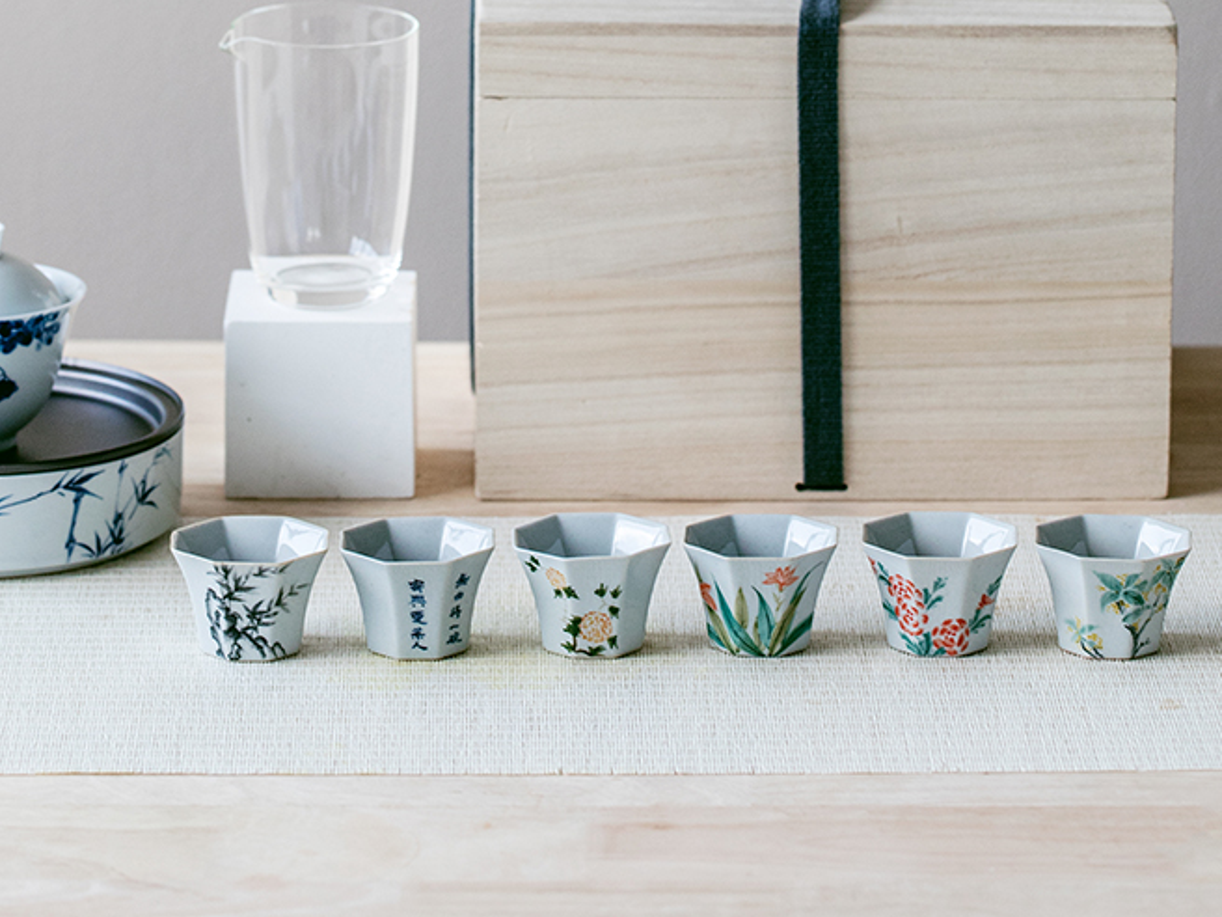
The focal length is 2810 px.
how wide the white pedestal block is?
Answer:
8.0 centimetres
How far away from the viewer does the wooden gift box sit?
Answer:
118.1 centimetres
